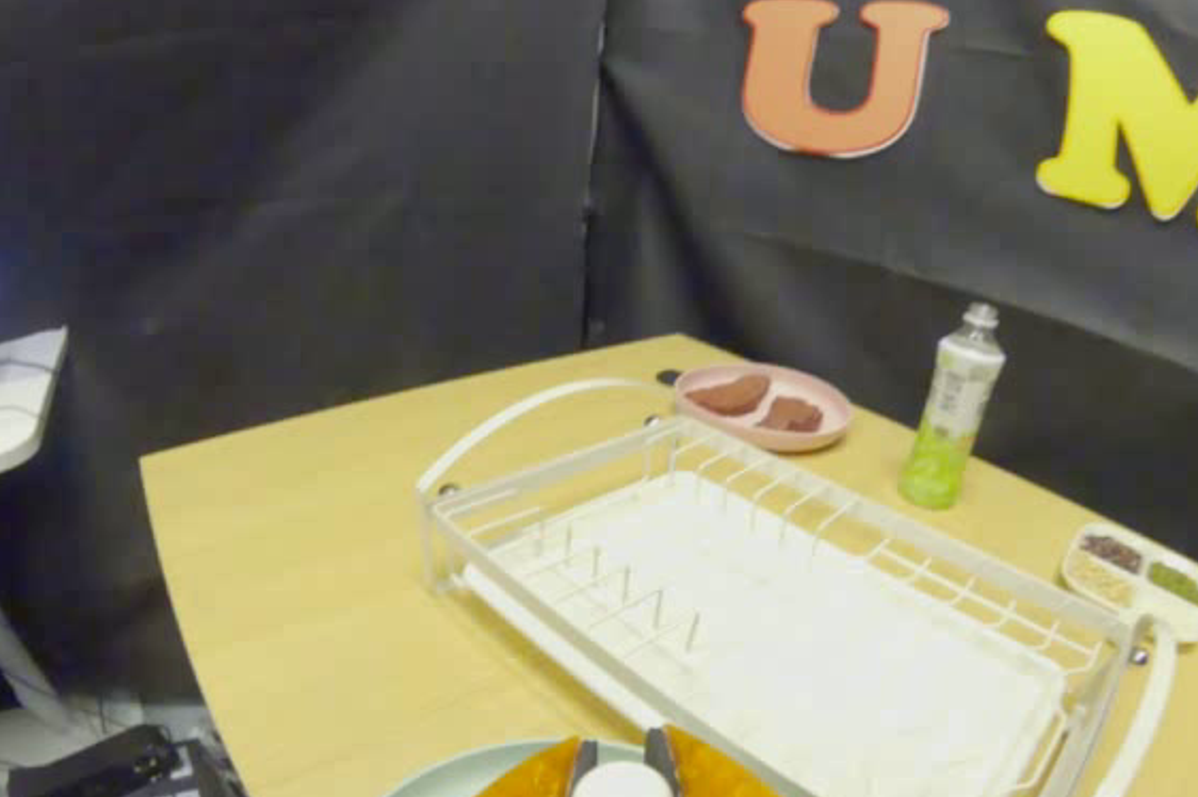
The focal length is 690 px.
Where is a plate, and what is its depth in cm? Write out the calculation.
Pixel: (791, 382)
Endpoints: (677, 383), (846, 426)
Apparent size = √((846 - 677)² + (426 - 383)²) = 174 px
Physical size ≈ 20.1 cm
Distance = focal length × physical size / apparent size = 690 × 20.1 / 174 = 79.7 cm
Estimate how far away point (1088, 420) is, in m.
0.679
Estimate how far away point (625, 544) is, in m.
0.478
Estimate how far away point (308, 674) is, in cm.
33.6
